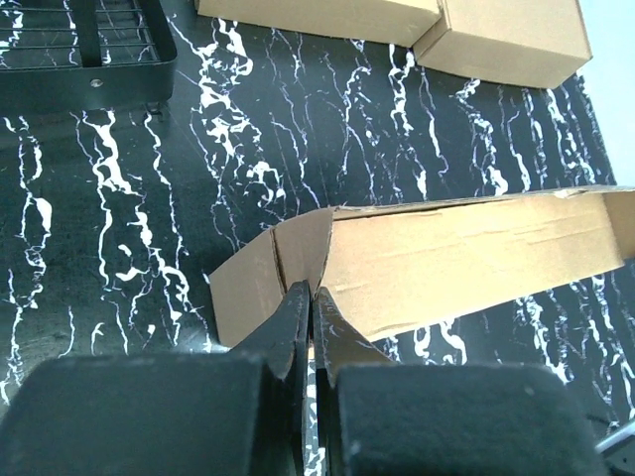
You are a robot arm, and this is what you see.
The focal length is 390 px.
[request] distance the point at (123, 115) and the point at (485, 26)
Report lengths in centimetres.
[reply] Around 41.3 cm.
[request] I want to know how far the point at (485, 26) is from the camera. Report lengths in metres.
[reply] Around 0.454 m.
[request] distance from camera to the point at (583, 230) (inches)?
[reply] Around 10.6 in.
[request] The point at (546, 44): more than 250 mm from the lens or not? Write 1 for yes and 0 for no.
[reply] 1
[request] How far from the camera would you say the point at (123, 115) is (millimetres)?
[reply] Around 334 mm.
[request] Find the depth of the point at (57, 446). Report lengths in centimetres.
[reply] Around 3.2 cm.
